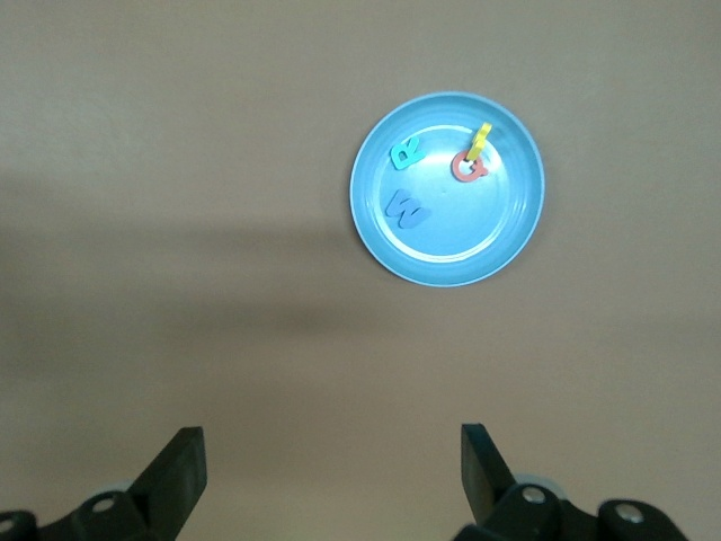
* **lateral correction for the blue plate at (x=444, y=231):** Right.
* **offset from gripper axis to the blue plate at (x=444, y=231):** Right: 102 mm; up: 67 mm.
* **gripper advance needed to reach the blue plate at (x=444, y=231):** 316 mm.
